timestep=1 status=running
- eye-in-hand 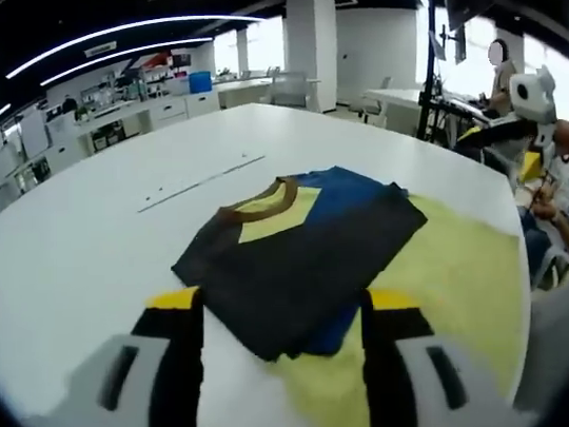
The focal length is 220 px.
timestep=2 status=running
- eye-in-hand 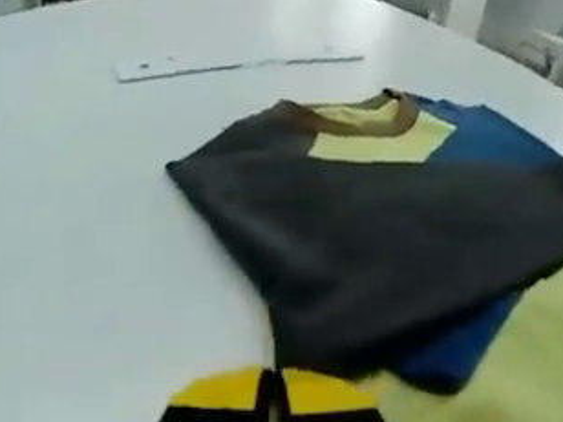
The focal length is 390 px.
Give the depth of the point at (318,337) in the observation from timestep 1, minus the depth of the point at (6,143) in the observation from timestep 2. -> -0.07 metres
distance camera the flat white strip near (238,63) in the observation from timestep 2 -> About 0.39 metres
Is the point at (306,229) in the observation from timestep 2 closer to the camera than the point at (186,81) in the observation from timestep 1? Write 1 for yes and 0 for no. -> 1
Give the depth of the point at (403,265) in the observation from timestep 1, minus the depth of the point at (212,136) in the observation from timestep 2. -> -0.04 metres
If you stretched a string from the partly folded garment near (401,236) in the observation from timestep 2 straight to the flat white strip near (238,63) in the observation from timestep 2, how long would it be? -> About 0.28 metres
